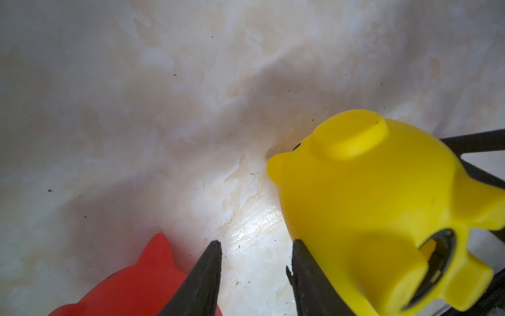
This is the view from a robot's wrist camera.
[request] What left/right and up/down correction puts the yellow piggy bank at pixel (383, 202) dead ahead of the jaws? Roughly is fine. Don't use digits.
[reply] Two inches to the right / two inches up.
